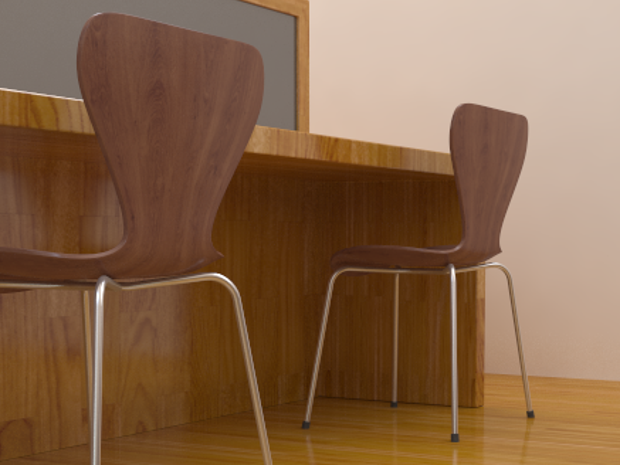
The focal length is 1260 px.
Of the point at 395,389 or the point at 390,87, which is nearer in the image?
the point at 395,389

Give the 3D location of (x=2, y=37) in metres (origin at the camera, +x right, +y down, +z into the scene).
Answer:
(-0.57, -0.36, 2.41)

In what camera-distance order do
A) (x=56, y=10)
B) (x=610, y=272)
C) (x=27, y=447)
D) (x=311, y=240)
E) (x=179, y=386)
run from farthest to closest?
(x=610, y=272), (x=311, y=240), (x=179, y=386), (x=56, y=10), (x=27, y=447)

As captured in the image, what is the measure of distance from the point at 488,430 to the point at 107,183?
950 millimetres

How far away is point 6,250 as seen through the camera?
1.64 meters

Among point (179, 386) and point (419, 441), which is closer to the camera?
point (419, 441)

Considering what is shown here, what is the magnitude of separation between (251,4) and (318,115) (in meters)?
1.09

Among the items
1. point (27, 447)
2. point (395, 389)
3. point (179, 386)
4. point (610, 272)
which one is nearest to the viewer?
point (27, 447)

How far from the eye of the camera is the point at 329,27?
4.15 metres

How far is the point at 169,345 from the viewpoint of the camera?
2743 millimetres

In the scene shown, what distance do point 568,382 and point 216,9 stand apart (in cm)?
148

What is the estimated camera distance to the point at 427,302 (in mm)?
3096

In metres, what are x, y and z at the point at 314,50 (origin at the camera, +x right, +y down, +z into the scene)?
(0.02, -0.59, 4.18)

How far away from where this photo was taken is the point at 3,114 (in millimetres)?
1731

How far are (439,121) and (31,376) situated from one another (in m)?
1.90

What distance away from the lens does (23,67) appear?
2.46 m

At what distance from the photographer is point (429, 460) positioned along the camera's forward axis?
7.55 ft

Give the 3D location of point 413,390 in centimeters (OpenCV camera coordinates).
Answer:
(26, 39, 311)

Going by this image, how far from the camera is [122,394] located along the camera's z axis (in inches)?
103

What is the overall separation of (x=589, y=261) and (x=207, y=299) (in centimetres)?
133

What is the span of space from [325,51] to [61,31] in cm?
171

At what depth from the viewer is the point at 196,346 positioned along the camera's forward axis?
2825 millimetres

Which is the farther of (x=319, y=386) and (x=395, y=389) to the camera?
(x=319, y=386)
